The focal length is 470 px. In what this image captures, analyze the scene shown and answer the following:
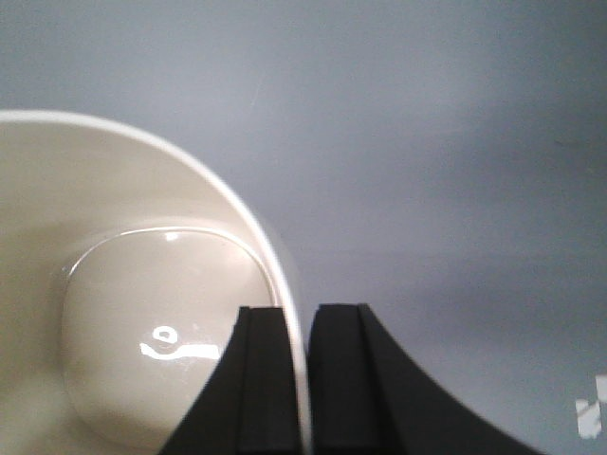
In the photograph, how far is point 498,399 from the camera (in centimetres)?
98.7

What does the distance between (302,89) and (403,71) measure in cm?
25.7

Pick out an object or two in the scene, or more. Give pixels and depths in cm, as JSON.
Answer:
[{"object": "white bin", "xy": [142, 304], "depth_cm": 17.8}]

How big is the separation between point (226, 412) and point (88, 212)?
10.8 cm

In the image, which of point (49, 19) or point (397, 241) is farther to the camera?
point (49, 19)

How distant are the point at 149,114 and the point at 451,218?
77.7cm

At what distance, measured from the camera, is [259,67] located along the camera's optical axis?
119.5 centimetres

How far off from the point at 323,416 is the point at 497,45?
50.53 inches

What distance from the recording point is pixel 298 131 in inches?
45.19

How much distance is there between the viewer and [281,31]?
122.0cm

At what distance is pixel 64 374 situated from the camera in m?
0.179

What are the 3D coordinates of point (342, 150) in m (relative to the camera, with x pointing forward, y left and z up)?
(1.133, -0.097, 0.150)

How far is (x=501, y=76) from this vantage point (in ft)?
3.802

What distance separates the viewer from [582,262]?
40.94 inches

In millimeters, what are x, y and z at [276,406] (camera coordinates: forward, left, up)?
(80, 4, -33)

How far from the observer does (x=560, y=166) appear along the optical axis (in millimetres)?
1094

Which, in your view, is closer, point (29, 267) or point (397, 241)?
point (29, 267)

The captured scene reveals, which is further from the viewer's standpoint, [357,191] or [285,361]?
[357,191]
